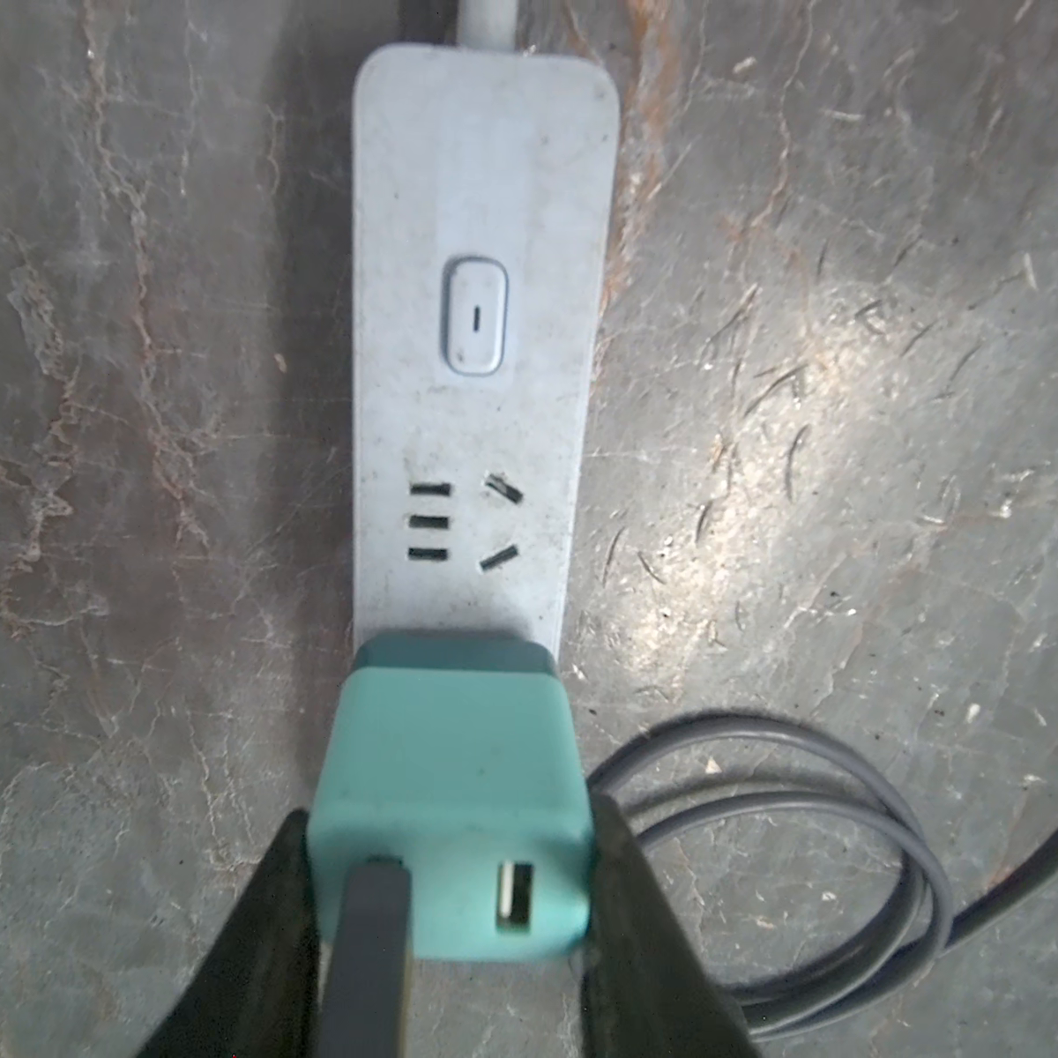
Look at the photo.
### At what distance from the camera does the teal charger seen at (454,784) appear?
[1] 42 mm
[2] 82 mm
[2] 82 mm

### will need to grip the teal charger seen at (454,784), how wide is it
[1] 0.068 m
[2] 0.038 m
[2] 0.038 m

